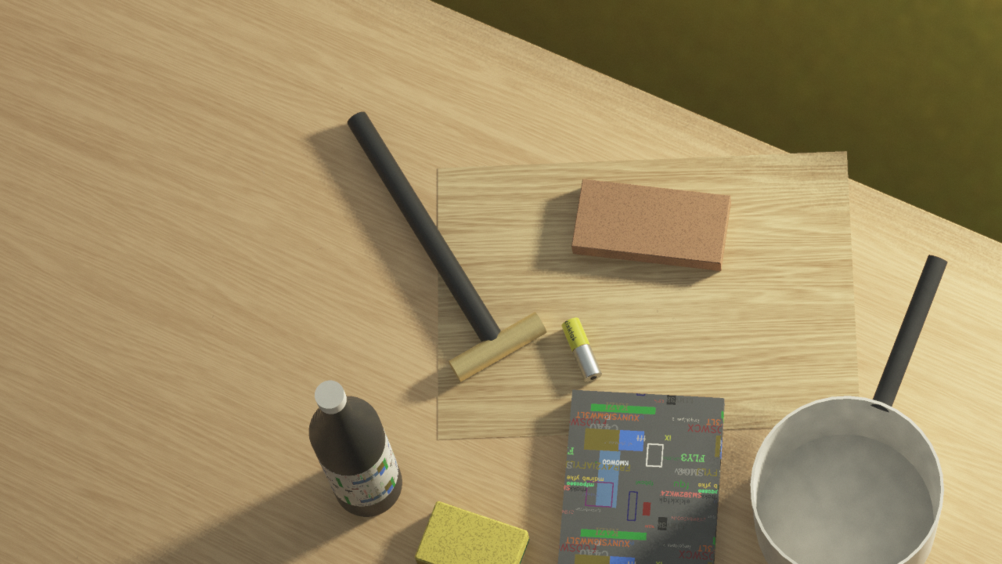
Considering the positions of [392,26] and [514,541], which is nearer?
[514,541]

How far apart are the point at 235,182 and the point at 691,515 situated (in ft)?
2.160

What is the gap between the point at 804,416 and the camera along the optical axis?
328.9 cm

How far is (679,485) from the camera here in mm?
3342

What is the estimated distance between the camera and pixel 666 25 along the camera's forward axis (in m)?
3.993

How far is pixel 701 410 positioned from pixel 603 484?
0.135 metres

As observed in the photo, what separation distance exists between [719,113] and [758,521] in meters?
1.060

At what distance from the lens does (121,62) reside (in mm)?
3610

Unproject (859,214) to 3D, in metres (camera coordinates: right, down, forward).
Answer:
(0.399, -0.075, 3.461)

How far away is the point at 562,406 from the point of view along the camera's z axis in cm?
341.1

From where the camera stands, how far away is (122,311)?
3498 millimetres

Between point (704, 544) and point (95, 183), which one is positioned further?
point (95, 183)

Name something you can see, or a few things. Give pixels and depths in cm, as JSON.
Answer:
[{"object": "bottle", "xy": [354, 452], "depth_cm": 320.2}, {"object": "box", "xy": [651, 225], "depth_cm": 345.2}]

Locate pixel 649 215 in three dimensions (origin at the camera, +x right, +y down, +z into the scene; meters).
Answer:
(0.165, -0.074, 3.456)

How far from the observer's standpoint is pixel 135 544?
3.398 m

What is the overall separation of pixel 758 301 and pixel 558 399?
0.247 m

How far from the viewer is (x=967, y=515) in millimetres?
3327
